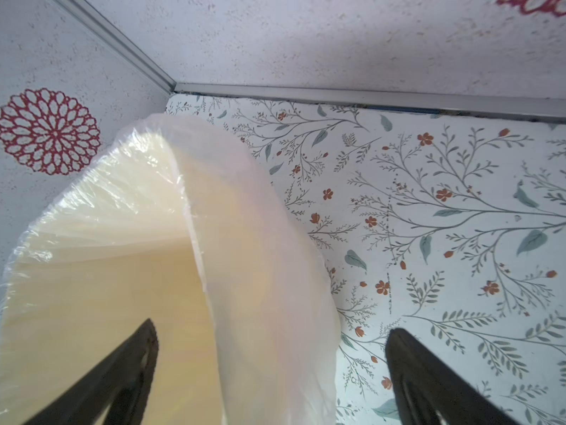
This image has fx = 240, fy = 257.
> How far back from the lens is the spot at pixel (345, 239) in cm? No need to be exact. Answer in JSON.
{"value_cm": 35}
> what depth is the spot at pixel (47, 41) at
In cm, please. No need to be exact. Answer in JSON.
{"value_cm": 45}
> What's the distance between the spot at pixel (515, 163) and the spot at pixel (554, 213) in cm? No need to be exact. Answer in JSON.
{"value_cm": 6}
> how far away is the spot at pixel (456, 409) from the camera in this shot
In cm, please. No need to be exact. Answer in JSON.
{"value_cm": 6}
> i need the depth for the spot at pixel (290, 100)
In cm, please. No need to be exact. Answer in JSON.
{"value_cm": 46}
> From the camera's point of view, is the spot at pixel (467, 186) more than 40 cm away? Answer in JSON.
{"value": false}
